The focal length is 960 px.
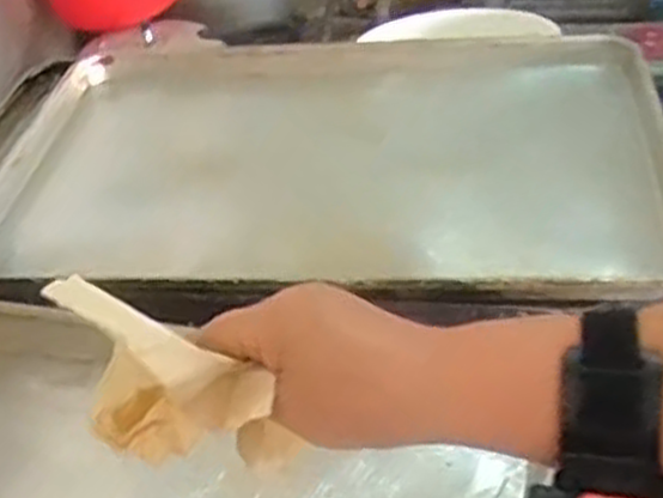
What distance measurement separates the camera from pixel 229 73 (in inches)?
40.83

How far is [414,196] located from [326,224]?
0.08 metres

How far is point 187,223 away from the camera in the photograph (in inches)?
33.78

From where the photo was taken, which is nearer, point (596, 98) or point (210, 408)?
point (210, 408)

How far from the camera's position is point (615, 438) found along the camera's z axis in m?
0.35

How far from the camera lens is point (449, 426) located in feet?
1.22

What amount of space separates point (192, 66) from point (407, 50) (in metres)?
0.23

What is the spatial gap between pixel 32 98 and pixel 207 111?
0.632 ft

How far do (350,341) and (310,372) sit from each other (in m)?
0.02

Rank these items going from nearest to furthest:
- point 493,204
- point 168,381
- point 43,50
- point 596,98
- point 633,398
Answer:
point 633,398 → point 168,381 → point 493,204 → point 596,98 → point 43,50

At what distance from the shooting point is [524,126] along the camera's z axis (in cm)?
91.5

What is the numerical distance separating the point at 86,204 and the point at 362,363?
1.892 ft

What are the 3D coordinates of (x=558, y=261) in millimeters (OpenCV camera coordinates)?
(184, 10, 776)

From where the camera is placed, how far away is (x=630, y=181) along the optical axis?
82.7cm

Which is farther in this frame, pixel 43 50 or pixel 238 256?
pixel 43 50

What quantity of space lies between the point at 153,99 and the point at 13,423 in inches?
20.94

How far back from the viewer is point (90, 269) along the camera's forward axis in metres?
0.82

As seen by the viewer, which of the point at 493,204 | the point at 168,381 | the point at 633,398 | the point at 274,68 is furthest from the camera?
the point at 274,68

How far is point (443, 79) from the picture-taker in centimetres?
97.2

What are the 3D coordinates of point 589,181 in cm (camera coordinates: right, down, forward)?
(22.6, -5.9, 84.2)

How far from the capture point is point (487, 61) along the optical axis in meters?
0.99

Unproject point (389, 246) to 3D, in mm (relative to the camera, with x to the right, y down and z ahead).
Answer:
(48, -2, 797)

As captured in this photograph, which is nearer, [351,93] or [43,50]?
[351,93]
